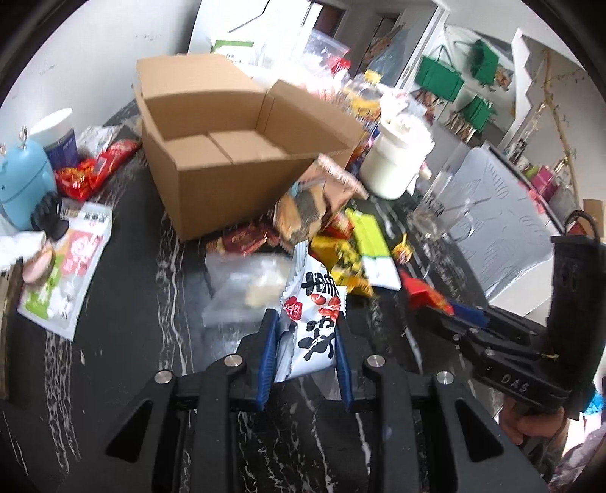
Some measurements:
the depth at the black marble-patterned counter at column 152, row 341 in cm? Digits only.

14.9

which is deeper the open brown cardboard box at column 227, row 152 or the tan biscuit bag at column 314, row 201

open brown cardboard box

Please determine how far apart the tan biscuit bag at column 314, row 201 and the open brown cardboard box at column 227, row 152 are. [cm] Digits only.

20.5

